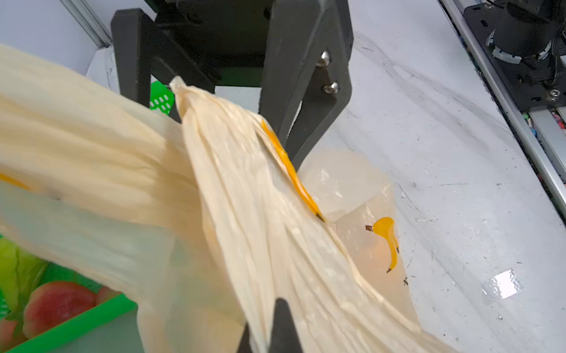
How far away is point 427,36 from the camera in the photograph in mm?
479

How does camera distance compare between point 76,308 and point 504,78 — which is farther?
point 504,78

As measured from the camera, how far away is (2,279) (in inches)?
14.41

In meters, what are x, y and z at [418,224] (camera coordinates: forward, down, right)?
(0.354, 0.049, 0.152)

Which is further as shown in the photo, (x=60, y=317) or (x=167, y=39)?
(x=60, y=317)

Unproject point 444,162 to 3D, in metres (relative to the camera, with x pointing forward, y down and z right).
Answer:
(0.381, -0.018, 0.198)

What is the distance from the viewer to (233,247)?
83 mm

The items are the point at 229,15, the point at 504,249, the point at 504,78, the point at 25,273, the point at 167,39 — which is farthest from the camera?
the point at 504,78

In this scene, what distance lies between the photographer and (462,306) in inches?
12.33

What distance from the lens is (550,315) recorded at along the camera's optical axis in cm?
29.7

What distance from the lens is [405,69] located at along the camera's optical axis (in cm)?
45.9

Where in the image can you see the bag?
(314, 253)

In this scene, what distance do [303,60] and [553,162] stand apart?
1.326 feet

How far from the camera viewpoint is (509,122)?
15.88 inches

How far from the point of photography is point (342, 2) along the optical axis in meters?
0.126

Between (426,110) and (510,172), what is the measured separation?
0.119 m

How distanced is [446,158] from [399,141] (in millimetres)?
59

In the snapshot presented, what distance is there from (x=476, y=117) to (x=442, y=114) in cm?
3.9
